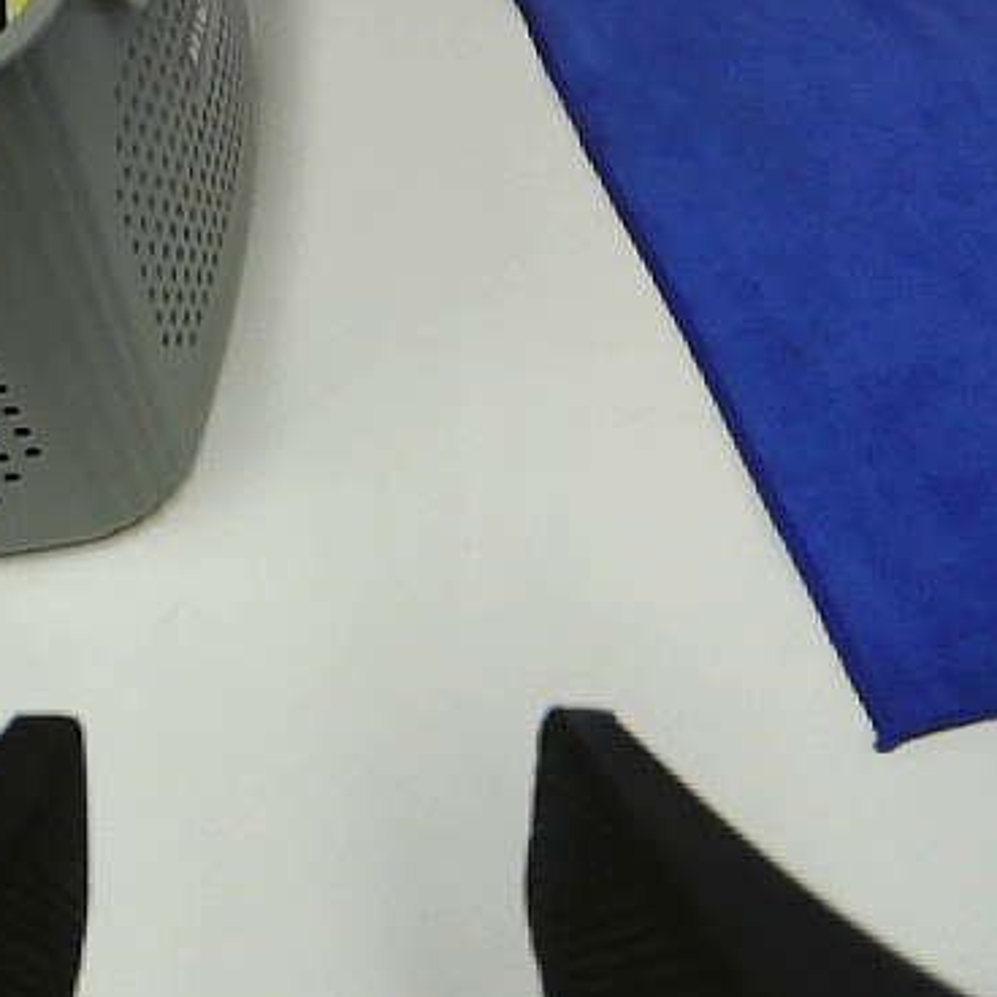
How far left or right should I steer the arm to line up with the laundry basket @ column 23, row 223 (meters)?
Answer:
left 0.071 meters
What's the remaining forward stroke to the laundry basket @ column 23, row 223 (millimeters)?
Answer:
257 millimeters
